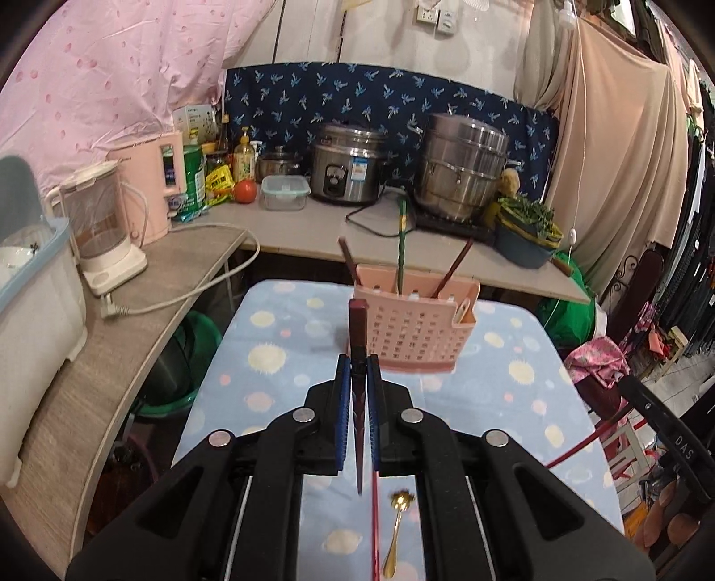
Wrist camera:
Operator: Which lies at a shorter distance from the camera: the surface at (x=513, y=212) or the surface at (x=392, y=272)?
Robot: That's the surface at (x=392, y=272).
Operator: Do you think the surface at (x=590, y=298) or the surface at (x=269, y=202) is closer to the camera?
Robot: I'd say the surface at (x=269, y=202).
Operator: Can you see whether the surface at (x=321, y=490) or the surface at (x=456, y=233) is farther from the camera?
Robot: Farther: the surface at (x=456, y=233)
